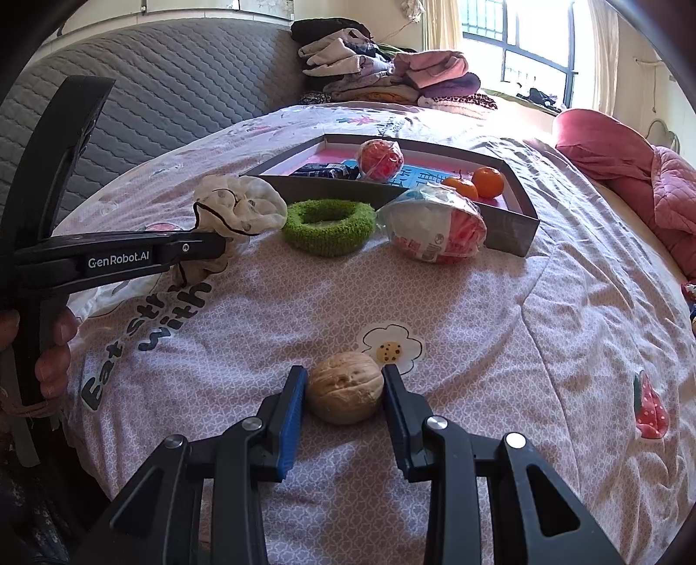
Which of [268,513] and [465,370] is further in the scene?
[465,370]

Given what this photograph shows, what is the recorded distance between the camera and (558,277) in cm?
16.5

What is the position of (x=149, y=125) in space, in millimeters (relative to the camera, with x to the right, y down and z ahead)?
(-568, -518, 480)

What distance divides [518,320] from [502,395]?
54mm

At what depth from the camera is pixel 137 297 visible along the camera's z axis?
16.4cm

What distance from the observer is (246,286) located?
0.166 metres

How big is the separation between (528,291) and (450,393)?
10.1 cm

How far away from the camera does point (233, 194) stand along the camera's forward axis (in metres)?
0.161

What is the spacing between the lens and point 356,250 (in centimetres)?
17.8

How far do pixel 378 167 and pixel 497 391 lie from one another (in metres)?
0.228

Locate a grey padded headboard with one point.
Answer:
(152,109)

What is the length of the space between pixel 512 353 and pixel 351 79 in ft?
4.553

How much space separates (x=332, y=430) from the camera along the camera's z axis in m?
0.104

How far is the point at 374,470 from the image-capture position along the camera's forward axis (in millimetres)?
91

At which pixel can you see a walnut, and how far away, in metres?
[346,393], 0.097 metres

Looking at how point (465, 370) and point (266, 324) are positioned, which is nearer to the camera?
point (465, 370)

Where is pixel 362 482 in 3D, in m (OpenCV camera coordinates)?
(0.006, 0.070, 0.087)

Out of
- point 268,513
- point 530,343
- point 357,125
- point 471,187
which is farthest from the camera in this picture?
point 357,125

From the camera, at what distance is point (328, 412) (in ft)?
0.322
